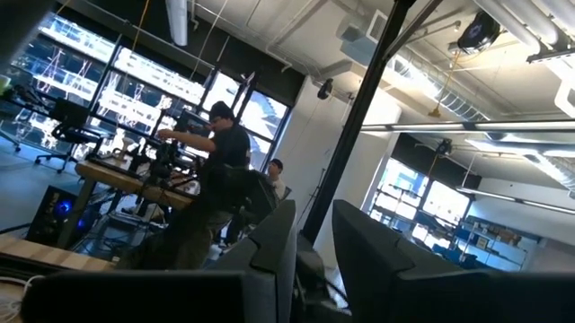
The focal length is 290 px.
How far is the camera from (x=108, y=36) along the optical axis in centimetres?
412.4

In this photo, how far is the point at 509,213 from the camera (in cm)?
499.7

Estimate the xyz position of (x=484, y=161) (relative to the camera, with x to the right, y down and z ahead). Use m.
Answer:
(3.416, -0.044, 5.043)

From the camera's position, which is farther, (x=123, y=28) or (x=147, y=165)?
(x=123, y=28)

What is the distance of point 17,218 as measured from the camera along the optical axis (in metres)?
2.483

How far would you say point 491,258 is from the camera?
16.113ft

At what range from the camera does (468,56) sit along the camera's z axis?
299.0cm

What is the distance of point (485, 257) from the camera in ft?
16.250

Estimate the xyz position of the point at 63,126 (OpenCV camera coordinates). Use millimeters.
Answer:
(-2911, -495, 3704)

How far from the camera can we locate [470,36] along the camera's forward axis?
2.369 metres

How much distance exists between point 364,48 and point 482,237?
164.44 inches

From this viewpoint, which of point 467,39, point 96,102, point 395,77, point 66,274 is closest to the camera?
point 66,274

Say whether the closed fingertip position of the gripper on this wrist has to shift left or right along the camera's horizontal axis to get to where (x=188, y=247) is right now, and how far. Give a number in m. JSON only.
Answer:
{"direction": "left", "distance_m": 0.233}

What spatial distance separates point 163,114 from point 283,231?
4.742 metres

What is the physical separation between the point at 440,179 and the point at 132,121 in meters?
5.265

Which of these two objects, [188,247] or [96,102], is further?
[96,102]

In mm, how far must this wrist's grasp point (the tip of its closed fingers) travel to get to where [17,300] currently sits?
696

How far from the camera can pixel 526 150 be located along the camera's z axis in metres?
3.522

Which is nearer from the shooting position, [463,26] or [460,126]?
[463,26]

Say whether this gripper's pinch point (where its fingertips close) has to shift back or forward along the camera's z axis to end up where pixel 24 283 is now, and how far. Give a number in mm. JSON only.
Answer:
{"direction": "forward", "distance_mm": 467}

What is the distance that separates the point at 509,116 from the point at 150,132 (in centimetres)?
479.9

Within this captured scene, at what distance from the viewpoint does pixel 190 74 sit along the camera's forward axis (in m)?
4.489

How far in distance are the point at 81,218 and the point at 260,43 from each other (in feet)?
11.920

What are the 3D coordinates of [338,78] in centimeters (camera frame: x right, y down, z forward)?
(75.3, -132.7, 448.0)

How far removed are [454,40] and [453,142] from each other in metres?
2.558

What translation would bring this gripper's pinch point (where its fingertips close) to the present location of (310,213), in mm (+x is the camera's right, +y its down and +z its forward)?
(46, 112, 674)

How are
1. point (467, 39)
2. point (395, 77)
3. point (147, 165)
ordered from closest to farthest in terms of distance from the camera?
point (147, 165) → point (467, 39) → point (395, 77)
